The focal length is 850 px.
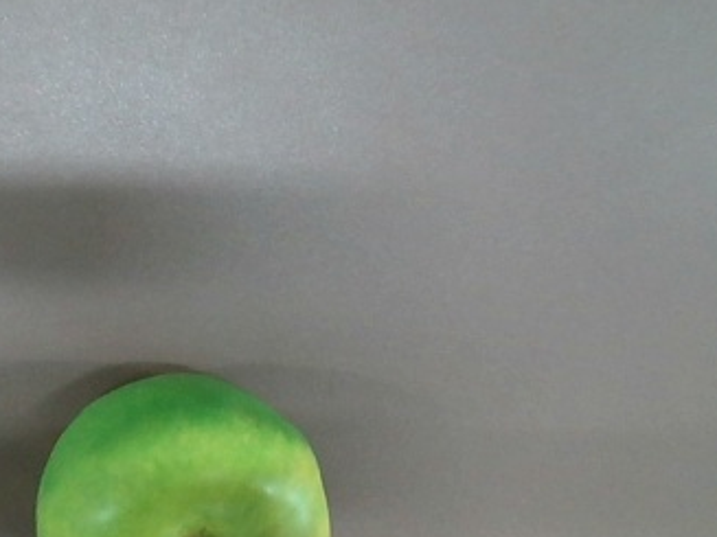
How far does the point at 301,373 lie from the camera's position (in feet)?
0.920

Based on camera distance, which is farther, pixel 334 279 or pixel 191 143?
pixel 334 279

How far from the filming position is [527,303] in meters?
0.301

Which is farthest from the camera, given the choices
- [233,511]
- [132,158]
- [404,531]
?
[404,531]

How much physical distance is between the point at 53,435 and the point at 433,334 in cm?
12.9

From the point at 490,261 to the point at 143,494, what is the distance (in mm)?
144

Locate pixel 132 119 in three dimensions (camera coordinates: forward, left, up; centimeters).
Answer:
(25.3, 6.9, 4.6)

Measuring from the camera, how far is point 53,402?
0.257m

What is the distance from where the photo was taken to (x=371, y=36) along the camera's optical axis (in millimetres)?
272

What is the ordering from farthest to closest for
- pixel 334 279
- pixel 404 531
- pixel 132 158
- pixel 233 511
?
pixel 404 531
pixel 334 279
pixel 132 158
pixel 233 511

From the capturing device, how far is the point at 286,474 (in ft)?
0.728

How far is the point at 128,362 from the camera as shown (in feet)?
0.861

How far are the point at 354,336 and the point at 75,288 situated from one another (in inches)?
3.63

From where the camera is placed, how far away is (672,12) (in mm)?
303

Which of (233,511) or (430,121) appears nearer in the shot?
(233,511)

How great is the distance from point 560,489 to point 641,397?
4.4 centimetres

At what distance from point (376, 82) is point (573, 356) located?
0.388 ft

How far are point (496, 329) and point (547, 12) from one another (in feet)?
0.348

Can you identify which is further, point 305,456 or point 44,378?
point 44,378

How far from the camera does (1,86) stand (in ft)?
0.786

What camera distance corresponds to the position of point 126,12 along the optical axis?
24.8cm

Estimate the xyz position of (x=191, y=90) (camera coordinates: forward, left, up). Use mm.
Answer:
(257, 51, 55)

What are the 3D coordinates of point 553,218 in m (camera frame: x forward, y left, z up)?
(0.300, -0.065, 0.017)
